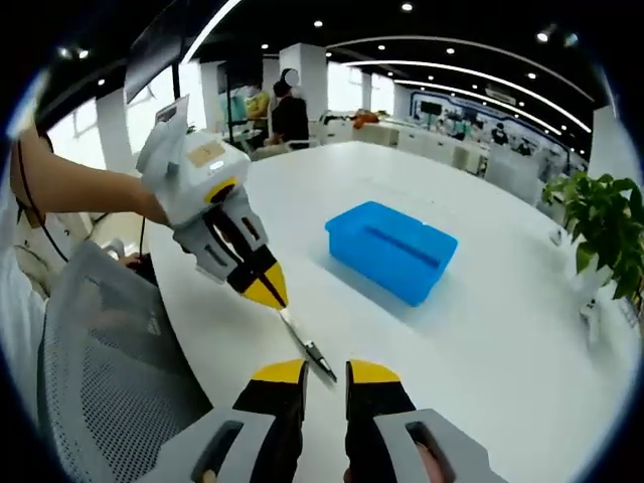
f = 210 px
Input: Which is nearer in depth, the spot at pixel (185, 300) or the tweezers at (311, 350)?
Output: tweezers at (311, 350)
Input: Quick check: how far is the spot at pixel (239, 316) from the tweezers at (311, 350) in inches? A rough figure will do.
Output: 4
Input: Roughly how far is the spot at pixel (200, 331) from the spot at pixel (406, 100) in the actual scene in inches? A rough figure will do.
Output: 277
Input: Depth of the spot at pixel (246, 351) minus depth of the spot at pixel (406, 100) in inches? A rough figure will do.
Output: -177
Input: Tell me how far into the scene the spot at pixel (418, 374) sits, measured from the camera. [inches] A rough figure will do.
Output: 7
